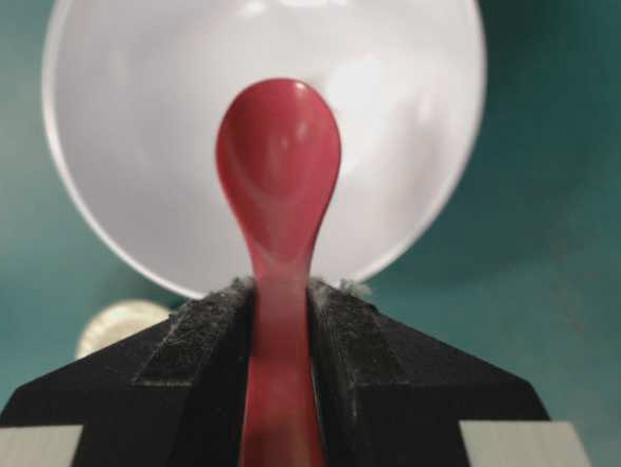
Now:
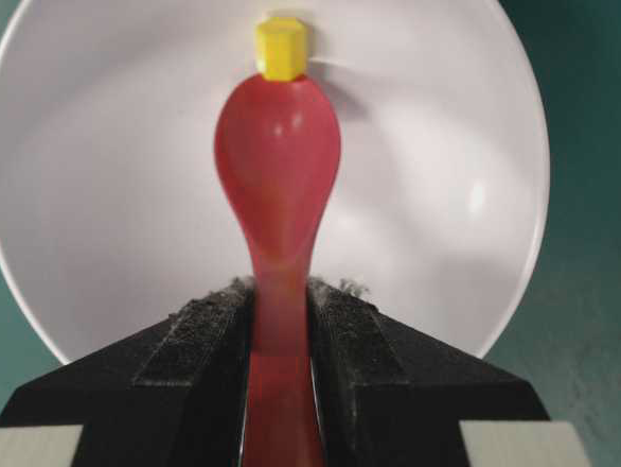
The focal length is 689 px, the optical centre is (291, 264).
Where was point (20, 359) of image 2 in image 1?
[86, 271]
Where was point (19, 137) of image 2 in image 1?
[82, 41]
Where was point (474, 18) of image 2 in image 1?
out of view
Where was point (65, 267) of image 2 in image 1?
[118, 150]
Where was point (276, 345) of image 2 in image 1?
moved
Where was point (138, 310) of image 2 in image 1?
[178, 190]
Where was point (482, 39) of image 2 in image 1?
out of view
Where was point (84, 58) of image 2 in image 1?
out of view
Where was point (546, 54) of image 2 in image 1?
out of view
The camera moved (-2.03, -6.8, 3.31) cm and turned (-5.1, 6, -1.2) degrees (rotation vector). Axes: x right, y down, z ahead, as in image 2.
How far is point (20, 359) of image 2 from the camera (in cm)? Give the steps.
In image 1: (86, 271)
Lens distortion: small
With the camera's turn undone = (86, 271) rotated by (5.1, -6, 1.2) degrees = (4, 203)
Shift in y = 203 − 359 = -156 px
Pixels from centre = 203 − 264 = -61 px
Depth = (focal length × move down − pixels from centre × move ahead) / shift = (689 × (-6.8) − (-61) × 3.31) / (-156) = (-4685.2 − (-201.91)) / (-156) = -4483.29 / (-156) = 28.7 cm
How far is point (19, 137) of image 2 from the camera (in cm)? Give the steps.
In image 1: (82, 41)
Lens distortion: small
With the camera's turn undone = (82, 41) rotated by (5.1, -6, 1.2) degrees = (-3, -45)
Shift in y = -45 − 137 = -182 px
Pixels from centre = -45 − 264 = -309 px
Depth = (focal length × move down − pixels from centre × move ahead) / shift = (689 × (-6.8) − (-309) × 3.31) / (-182) = (-4685.2 − (-1022.79)) / (-182) = -3662.41 / (-182) = 20.1 cm
